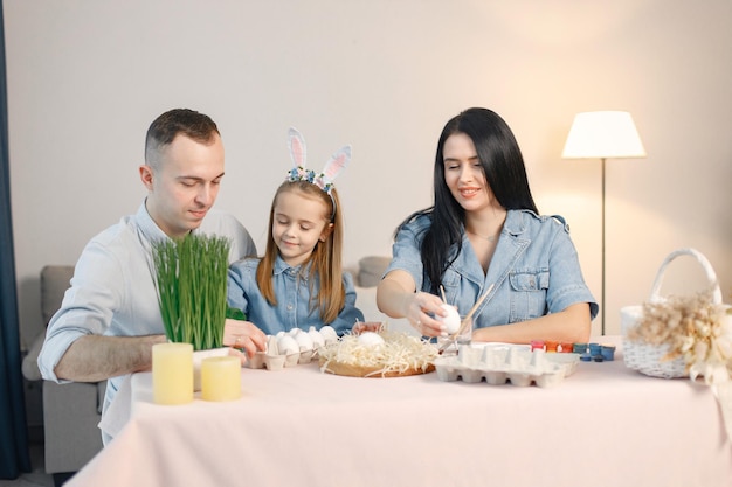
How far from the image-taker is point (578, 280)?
7.54 feet

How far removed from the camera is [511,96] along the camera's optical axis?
483 centimetres

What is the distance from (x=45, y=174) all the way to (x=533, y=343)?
308 centimetres

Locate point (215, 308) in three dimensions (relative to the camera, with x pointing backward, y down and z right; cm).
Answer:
(-164, 12, -28)

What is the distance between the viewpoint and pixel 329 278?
2318 mm

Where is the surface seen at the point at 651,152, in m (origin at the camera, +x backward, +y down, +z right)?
(-5.02, -0.52, 1.63)

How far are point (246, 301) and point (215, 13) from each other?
249 cm

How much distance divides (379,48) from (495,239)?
2.47 metres

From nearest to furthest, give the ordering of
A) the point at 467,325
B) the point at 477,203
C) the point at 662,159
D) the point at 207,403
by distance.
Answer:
1. the point at 207,403
2. the point at 467,325
3. the point at 477,203
4. the point at 662,159

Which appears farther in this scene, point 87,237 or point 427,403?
point 87,237

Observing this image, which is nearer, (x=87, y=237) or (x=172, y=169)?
(x=172, y=169)

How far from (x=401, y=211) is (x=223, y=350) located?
3087mm

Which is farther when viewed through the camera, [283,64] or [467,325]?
[283,64]

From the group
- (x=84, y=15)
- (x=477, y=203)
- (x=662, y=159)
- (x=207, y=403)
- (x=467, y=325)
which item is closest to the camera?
(x=207, y=403)

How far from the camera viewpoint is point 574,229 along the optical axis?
16.3ft

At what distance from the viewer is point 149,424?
145 cm

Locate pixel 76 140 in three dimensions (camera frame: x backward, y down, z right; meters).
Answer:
(-4.29, -0.50, -1.41)

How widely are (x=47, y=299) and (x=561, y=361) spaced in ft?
9.87

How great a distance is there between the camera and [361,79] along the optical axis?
15.1ft

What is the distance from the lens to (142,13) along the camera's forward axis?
14.1 feet

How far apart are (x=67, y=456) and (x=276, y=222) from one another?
1815 millimetres

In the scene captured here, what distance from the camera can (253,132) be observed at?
4.49 m

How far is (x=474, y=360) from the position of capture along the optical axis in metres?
1.70
